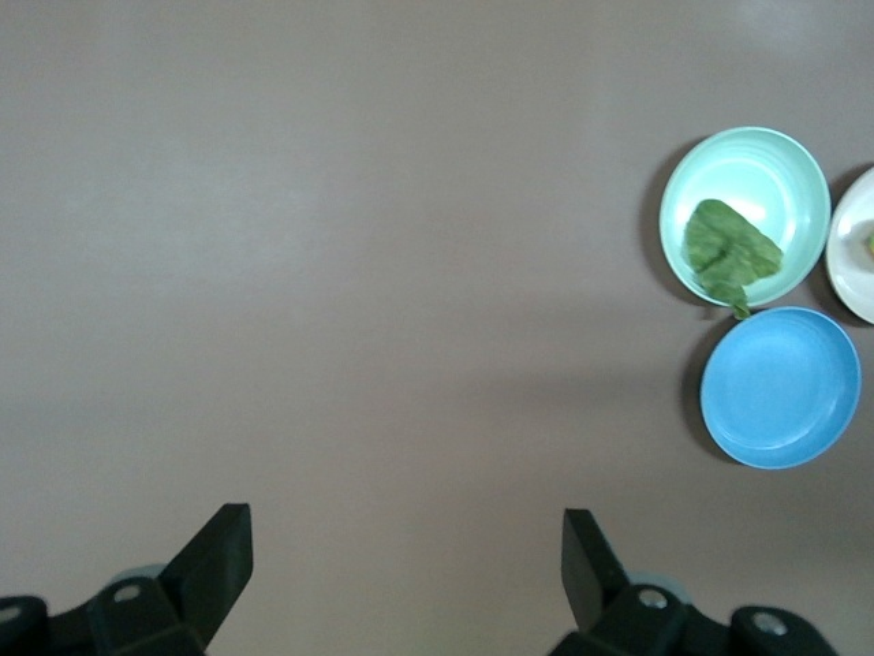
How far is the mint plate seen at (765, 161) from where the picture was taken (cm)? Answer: 60.0 centimeters.
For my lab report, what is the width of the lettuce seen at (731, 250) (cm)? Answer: 10.2 centimeters.
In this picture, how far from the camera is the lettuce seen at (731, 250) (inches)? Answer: 23.5 inches.
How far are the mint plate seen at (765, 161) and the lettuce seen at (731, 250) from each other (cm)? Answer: 11.1 centimeters.
